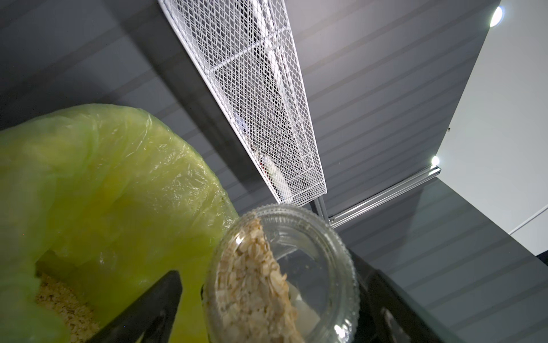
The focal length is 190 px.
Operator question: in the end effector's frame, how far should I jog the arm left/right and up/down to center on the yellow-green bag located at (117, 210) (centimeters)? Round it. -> Shift 18cm left and 5cm down.
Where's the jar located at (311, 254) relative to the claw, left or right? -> Right, I think.
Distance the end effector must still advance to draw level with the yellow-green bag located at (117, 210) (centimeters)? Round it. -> Close to 12cm.
